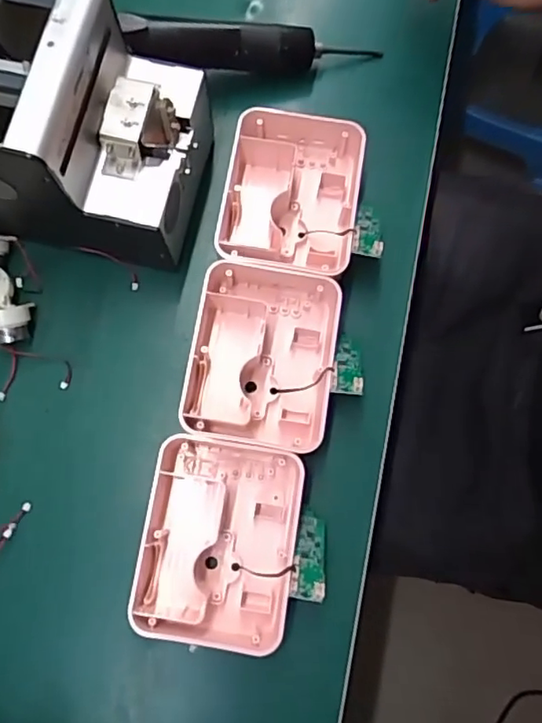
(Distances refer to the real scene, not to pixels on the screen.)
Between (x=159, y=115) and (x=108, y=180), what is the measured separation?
5.6 cm

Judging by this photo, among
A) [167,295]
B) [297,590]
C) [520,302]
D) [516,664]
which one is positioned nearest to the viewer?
[297,590]

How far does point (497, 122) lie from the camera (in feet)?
3.528

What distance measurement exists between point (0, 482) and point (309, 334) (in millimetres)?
251

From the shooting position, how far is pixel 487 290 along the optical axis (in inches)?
21.12

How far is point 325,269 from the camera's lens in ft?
1.349

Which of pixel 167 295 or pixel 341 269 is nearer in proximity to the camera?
pixel 341 269

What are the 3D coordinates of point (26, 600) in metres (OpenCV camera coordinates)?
(-0.171, 0.166, 0.397)

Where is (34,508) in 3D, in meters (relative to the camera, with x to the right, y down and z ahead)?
(-0.173, 0.107, 0.414)

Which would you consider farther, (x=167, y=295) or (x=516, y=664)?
(x=516, y=664)

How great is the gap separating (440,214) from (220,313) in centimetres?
25.9

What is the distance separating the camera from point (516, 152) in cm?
113.2

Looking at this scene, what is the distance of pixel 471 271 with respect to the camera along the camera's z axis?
541 millimetres

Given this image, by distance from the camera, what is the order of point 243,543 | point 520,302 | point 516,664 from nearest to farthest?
point 243,543, point 520,302, point 516,664

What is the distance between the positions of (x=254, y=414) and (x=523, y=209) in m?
0.361

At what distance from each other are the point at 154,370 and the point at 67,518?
127 mm

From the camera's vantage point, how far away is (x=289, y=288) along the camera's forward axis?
1.429ft

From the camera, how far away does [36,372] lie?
431 mm

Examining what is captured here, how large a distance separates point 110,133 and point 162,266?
0.373 ft

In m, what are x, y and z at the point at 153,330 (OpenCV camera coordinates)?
(-0.093, -0.025, 0.451)

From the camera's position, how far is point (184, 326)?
45.6cm

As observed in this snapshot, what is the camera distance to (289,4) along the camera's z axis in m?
0.508

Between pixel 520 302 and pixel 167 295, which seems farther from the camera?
pixel 520 302
